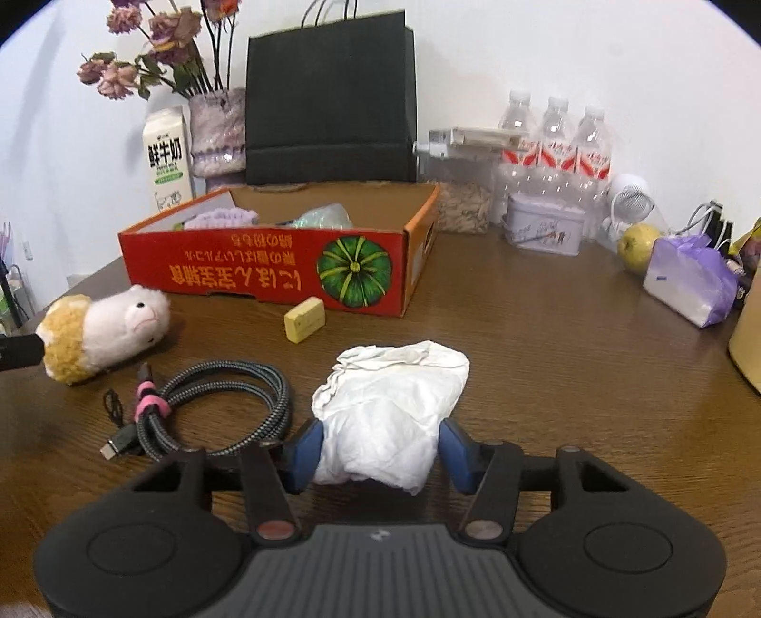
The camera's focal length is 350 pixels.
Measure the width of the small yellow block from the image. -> About 0.024 m across.
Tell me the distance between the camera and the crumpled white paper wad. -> 0.133 m.
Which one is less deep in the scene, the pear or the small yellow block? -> Looks like the small yellow block.
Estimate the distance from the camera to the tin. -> That's 0.413 m.
